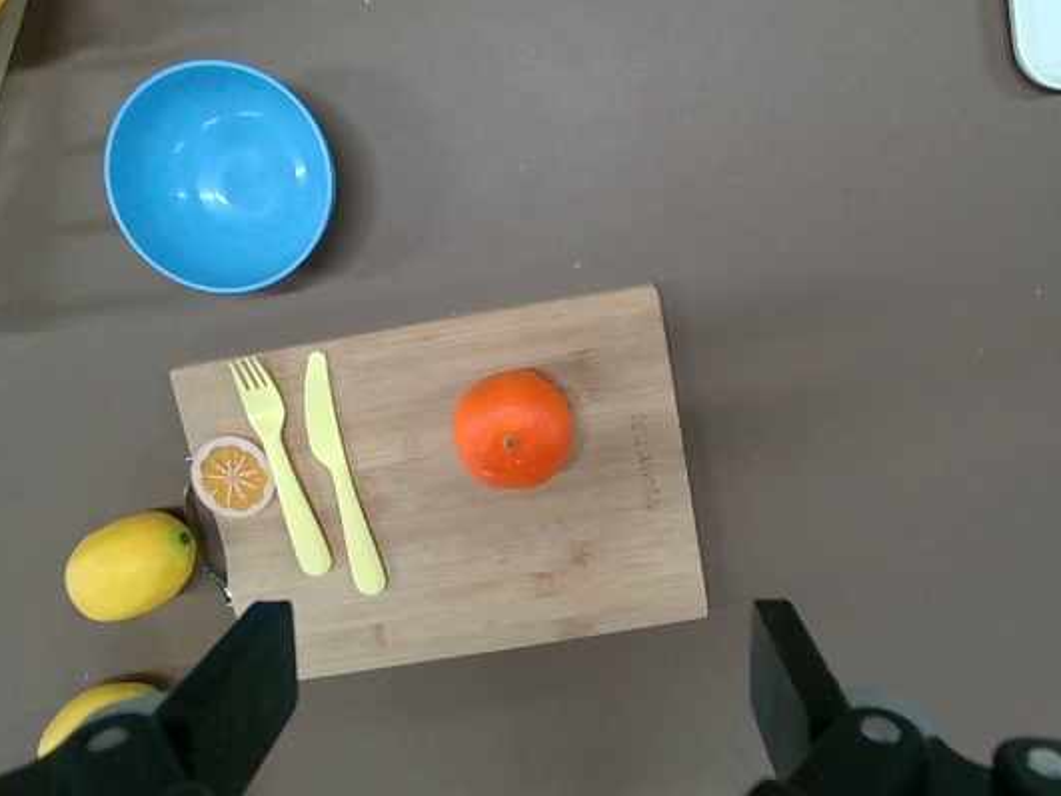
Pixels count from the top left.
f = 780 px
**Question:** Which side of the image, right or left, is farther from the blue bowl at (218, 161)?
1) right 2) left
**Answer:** 1

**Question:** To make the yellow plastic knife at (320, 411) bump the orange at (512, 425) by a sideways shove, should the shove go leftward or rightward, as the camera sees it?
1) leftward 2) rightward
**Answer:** 2

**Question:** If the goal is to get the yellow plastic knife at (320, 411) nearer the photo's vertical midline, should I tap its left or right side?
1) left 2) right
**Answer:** 1

